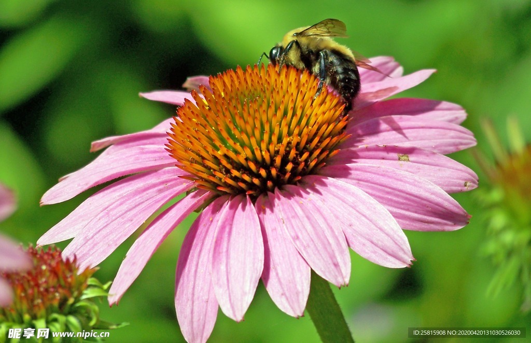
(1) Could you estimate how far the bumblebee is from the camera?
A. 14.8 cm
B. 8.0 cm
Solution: A. 14.8 cm
